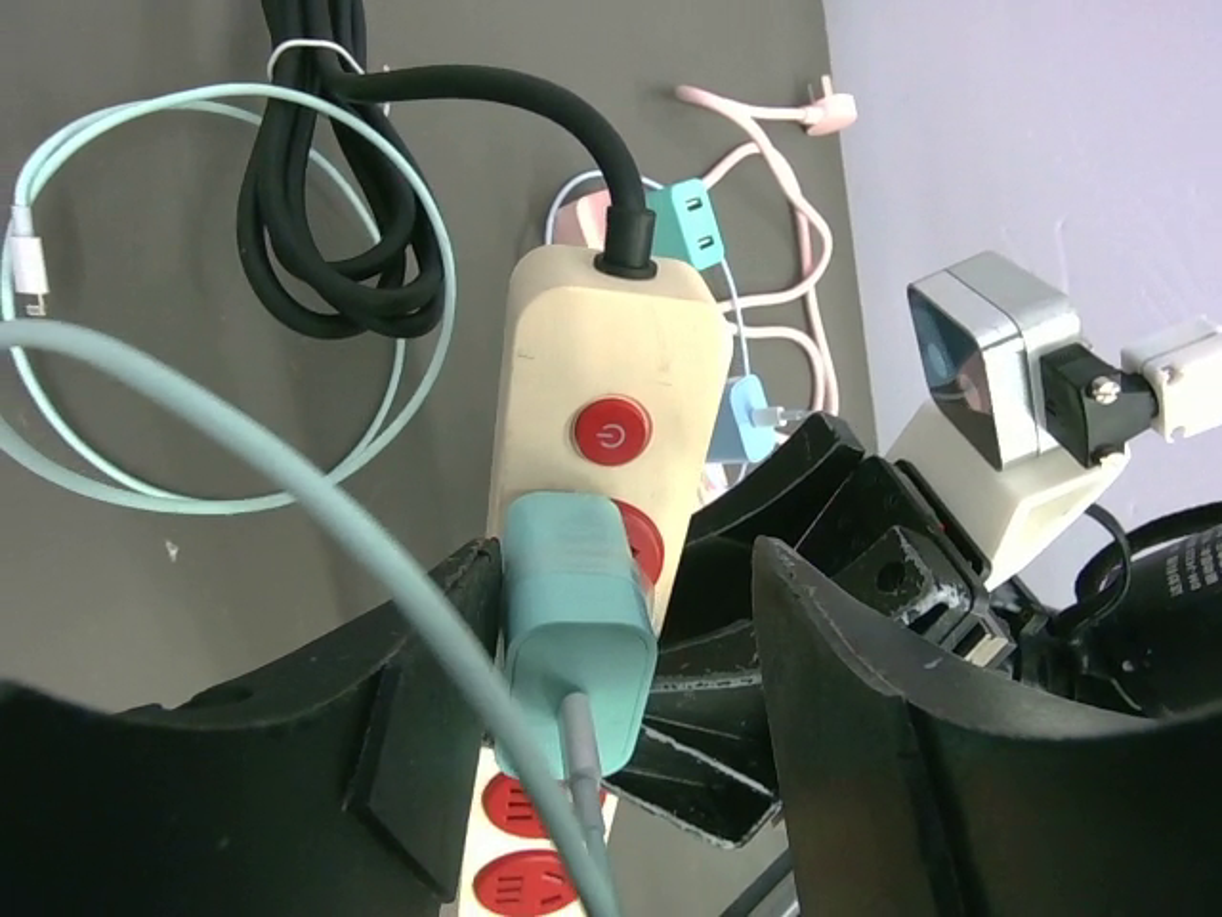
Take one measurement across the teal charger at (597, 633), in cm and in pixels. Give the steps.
Actual span ~ 2.5 cm
Opposite edges: (506, 635), (653, 633)
Apparent span = sqrt((653 - 506)**2 + (635 - 633)**2) = 147 px
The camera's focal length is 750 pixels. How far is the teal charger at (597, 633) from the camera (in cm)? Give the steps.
Depth = focal length * actual span / apparent span = 750 * 2.5 / 147 = 12.8 cm
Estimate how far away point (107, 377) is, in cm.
23.9
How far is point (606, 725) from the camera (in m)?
0.136
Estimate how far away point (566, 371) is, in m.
0.144
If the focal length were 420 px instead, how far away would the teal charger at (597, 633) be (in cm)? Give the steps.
Depth = focal length * actual span / apparent span = 420 * 2.5 / 147 = 7.1 cm
